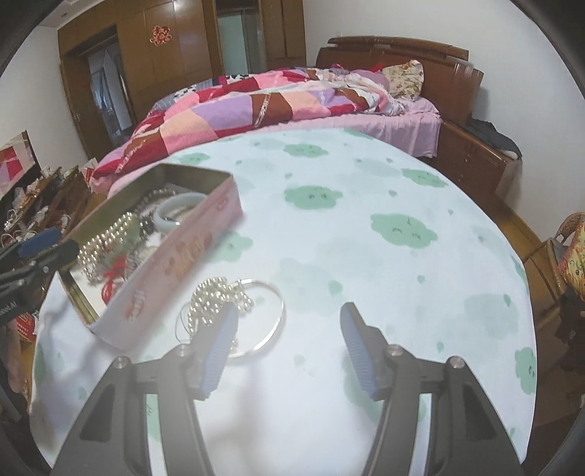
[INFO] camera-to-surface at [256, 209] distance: 0.24 metres.
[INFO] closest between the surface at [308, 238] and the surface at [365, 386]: The surface at [365, 386].
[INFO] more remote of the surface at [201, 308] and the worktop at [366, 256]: The worktop at [366, 256].
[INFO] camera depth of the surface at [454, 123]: 0.99 metres.
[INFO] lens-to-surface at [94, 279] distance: 0.18 metres.
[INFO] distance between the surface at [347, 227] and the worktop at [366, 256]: 0.04 metres.
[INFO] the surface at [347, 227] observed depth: 0.21 metres.
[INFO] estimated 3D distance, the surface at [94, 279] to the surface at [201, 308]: 0.15 metres.
